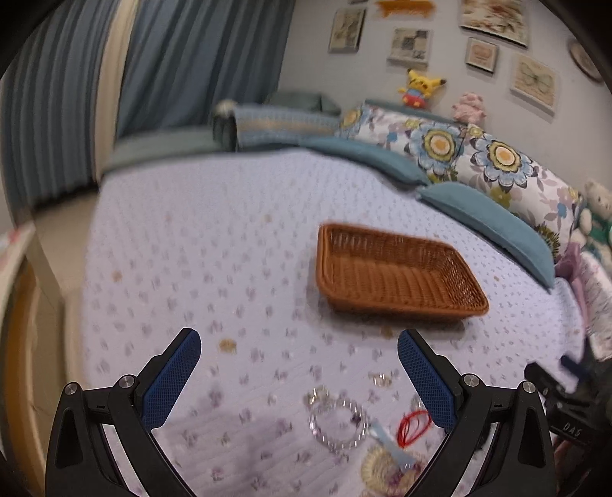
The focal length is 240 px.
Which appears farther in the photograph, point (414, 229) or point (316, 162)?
point (316, 162)

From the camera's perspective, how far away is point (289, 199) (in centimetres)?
63.0

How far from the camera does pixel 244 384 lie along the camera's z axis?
0.721 ft

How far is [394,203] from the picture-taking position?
2.451 feet

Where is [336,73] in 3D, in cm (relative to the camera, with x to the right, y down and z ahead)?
(28.7, -151.2, 143.3)

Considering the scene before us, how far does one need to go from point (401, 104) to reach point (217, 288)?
1517mm

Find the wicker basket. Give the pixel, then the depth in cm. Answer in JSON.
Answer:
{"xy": [398, 275], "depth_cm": 41.2}

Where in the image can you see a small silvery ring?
(379, 379)

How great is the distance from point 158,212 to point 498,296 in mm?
854

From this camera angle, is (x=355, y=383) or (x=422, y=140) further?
(x=422, y=140)

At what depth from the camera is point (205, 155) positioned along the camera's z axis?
1132mm

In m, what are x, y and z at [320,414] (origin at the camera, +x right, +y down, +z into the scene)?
(0.020, 0.158, 0.206)

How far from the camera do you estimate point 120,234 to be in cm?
38.0

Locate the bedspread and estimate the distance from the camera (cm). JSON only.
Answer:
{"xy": [213, 237], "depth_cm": 42.9}

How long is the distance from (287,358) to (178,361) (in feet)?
0.63

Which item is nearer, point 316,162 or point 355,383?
point 355,383

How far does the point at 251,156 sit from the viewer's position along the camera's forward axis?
0.97 m

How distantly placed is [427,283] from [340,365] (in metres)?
0.25

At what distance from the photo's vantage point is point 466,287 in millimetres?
351

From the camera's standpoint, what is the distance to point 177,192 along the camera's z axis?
1.862 feet

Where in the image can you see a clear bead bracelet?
[337, 427]
